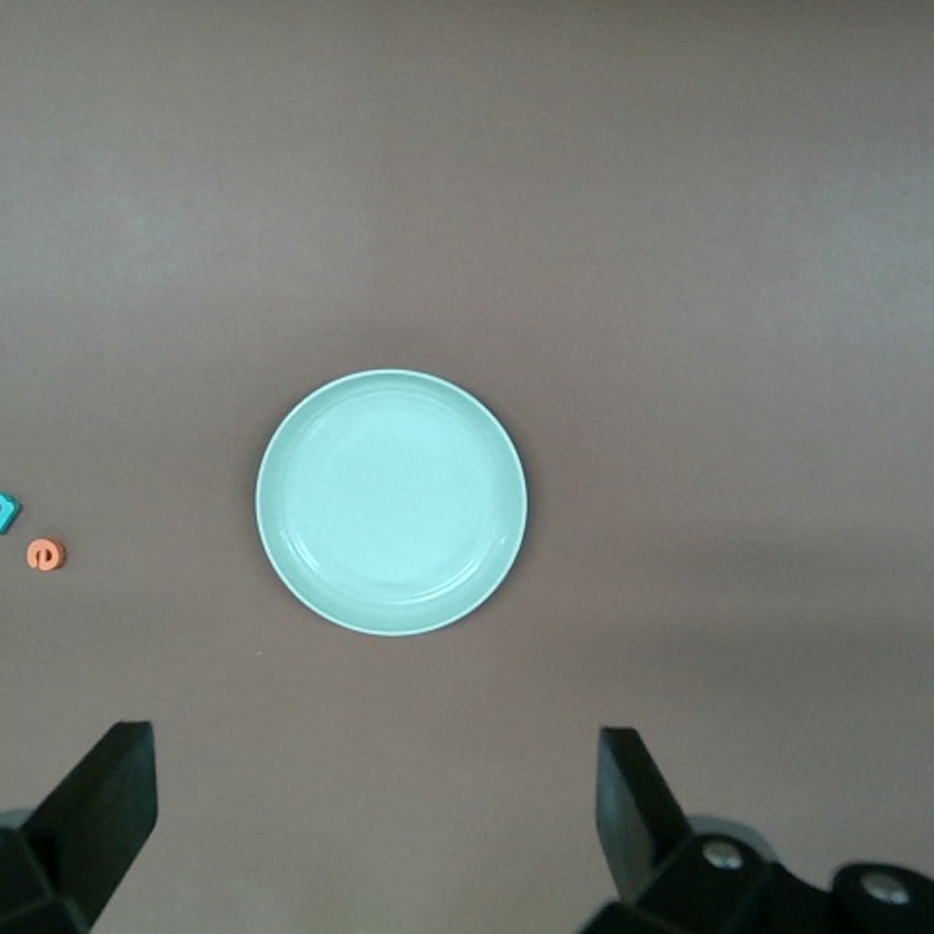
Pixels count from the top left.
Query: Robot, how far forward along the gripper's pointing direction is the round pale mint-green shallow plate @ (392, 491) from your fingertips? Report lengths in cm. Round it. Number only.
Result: 41
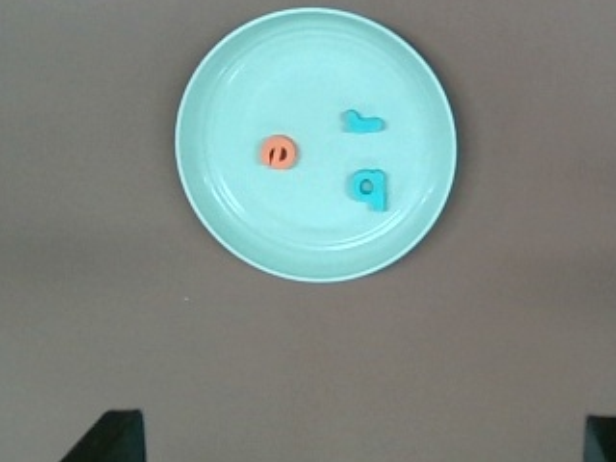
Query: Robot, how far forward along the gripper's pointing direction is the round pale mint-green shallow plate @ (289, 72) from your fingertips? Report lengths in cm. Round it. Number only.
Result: 38
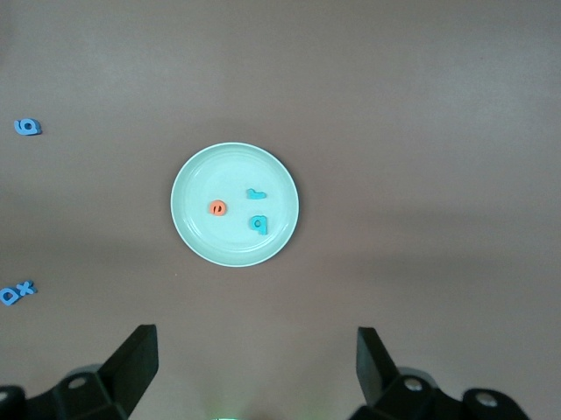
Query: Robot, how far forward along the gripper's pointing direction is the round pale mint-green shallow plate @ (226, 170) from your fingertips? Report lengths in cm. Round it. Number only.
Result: 38
